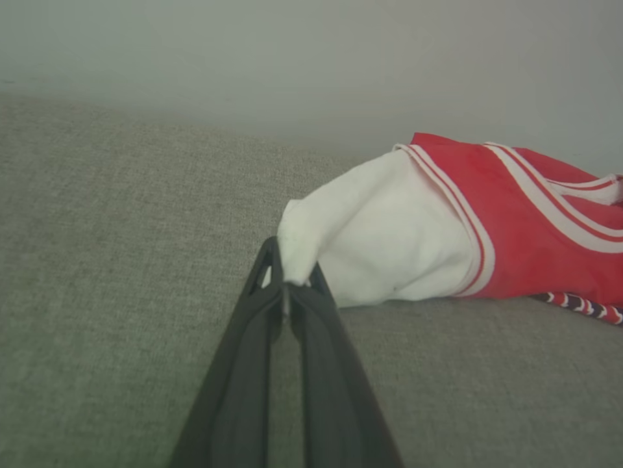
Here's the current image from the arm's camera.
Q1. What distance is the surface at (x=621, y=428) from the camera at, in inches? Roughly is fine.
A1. That's 6 in.

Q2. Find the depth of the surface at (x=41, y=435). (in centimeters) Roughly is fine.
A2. 10 cm or so.

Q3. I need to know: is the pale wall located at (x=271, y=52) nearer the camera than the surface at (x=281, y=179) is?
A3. no

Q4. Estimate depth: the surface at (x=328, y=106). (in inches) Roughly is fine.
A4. About 13 in.

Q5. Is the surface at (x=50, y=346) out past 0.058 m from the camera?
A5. yes

